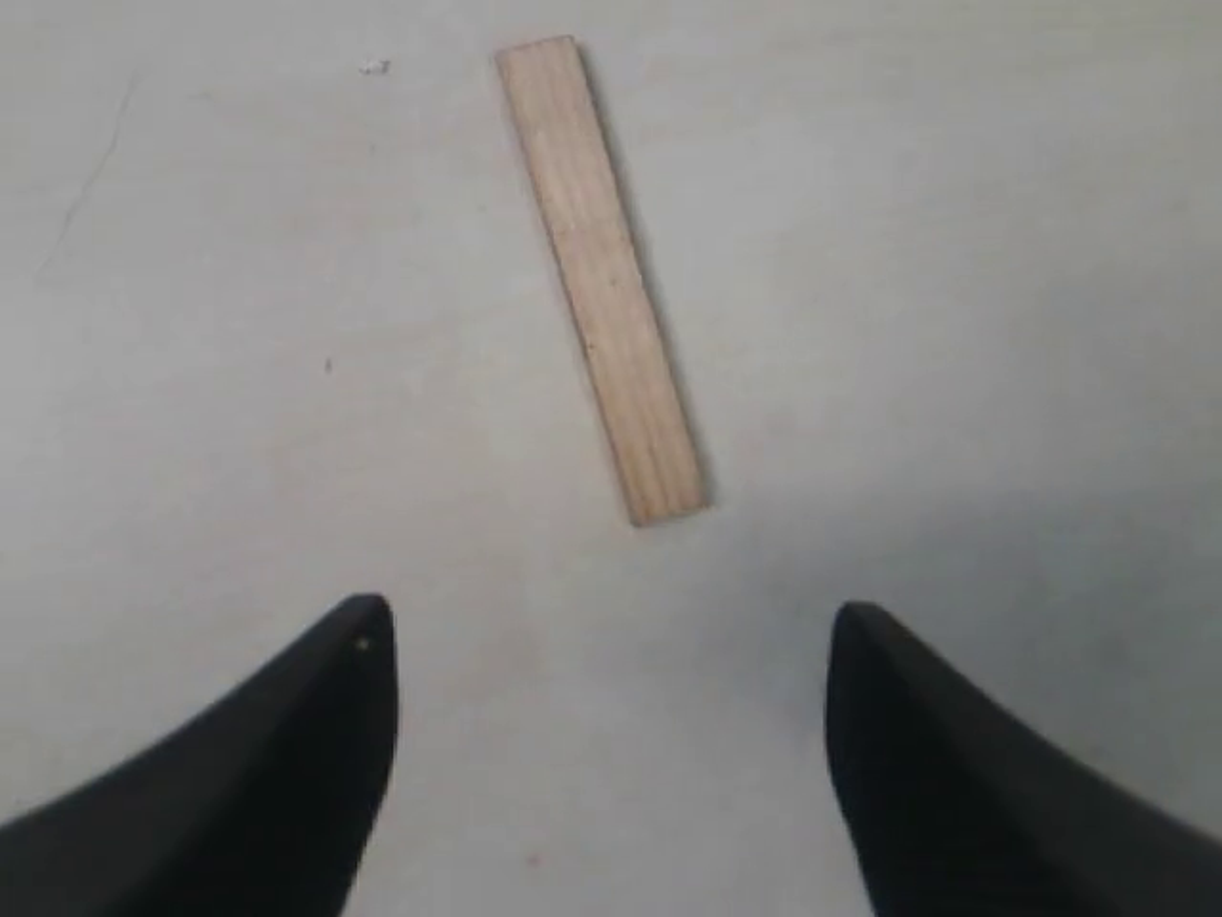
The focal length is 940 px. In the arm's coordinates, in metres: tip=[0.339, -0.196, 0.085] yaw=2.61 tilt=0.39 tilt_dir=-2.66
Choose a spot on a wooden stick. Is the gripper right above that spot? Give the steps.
Wooden stick: pixel (541, 75)
Spot straight below the gripper: (524, 546)
Error right in the picture ≈ 0.004 m
Error up in the picture ≈ 0.106 m
Picture right, in the arm's axes = (cos(yaw), sin(yaw)) = (cos(2.61), sin(2.61)) = (-0.862, 0.507)
Picture up, in the arm's axes = (-sin(yaw), cos(yaw)) = (-0.507, -0.862)
Move = error right · picture right + error up · picture up = 0.004 · (-0.862, 0.507) + 0.106 · (-0.507, -0.862) = (-0.057, -0.089) m
Goal = tip + move = (0.339, -0.196) + (-0.057, -0.089) = (0.282, -0.285) m
Distance to move = √((-0.057)² + (-0.089)²) = 0.106 m
Lined up (within 0.02 m)? 0.106 ≥ 0.02, so no
